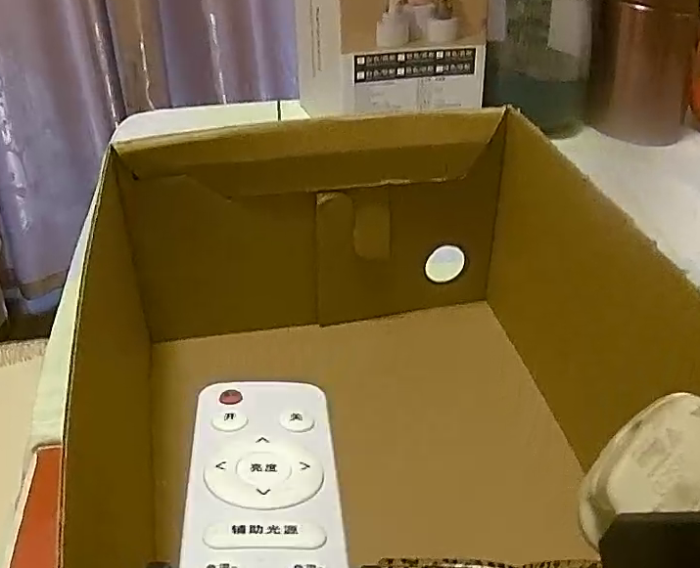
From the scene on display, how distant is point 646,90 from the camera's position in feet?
2.122

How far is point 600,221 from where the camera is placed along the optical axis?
0.307 metres

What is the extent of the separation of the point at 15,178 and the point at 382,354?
143.1cm

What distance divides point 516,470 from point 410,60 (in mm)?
373

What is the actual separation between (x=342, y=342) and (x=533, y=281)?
0.372 ft

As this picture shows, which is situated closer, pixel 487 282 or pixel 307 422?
pixel 307 422

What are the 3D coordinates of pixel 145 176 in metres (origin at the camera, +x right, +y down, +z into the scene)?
(-0.101, -0.056, 0.354)

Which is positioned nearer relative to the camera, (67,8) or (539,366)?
(539,366)

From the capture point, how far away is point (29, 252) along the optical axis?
1671 mm

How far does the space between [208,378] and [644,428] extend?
275 mm

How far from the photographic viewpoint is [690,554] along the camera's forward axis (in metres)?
0.132

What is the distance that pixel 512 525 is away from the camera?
1.026 feet

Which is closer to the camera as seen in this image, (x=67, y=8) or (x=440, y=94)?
(x=440, y=94)

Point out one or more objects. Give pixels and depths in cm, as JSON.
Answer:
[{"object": "cardboard box", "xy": [621, 242], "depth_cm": 29.2}, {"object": "white remote", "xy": [263, 526], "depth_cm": 15.7}]

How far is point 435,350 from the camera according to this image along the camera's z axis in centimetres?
41.2

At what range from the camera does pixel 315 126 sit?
14.22 inches

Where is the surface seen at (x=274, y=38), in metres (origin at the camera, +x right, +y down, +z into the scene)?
(-0.146, -0.520, 1.475)

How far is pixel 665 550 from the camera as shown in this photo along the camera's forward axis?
0.138m
